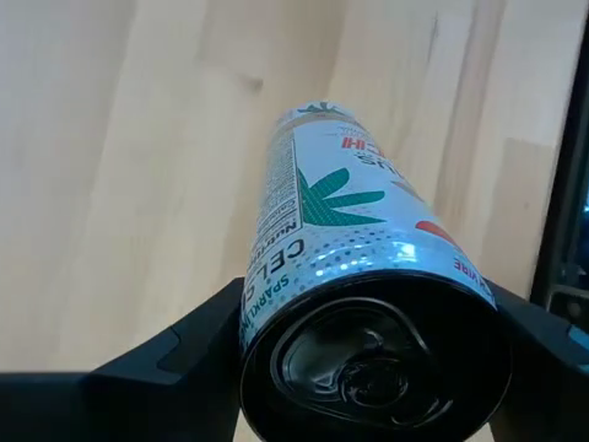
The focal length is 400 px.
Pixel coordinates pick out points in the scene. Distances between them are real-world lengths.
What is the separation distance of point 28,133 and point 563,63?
0.40m

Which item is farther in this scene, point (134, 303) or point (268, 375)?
point (134, 303)

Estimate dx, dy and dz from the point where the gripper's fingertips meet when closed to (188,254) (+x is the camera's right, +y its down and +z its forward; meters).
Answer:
(-0.088, 0.003, 0.171)

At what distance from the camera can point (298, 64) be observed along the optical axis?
288mm

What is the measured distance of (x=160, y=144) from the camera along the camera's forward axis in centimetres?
27.8

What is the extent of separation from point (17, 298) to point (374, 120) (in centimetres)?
27.7

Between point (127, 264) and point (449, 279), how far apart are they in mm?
252

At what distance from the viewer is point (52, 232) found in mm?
271

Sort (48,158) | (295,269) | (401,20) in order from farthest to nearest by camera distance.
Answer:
(401,20) > (48,158) > (295,269)

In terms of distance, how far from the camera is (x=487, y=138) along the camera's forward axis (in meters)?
0.30

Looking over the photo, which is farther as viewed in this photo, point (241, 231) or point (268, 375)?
point (241, 231)

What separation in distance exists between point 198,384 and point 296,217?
4.2 centimetres

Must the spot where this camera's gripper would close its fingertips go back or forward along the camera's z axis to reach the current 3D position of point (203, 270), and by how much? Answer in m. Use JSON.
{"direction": "forward", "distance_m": 0.172}

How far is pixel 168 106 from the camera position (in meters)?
0.28

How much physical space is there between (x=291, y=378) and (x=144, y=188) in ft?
0.76

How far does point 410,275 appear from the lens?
0.221 ft

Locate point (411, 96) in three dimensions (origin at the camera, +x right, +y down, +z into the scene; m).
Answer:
(0.089, -0.094, 0.297)

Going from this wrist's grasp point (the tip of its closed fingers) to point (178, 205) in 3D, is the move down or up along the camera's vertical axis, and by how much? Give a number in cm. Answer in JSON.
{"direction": "up", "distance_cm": 3.1}

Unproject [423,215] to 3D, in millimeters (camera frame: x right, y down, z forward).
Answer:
(29, -1, 88)

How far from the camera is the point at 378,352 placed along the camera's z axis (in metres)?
0.07

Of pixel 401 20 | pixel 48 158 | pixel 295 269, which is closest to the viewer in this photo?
pixel 295 269

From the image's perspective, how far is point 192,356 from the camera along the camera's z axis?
0.210ft

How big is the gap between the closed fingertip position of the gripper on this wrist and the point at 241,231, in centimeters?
18.3

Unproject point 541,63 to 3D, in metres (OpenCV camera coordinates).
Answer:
(0.198, -0.126, 0.309)

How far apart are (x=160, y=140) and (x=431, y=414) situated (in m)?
0.25

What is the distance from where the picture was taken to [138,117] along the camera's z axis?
277 mm

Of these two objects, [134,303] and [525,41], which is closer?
[134,303]
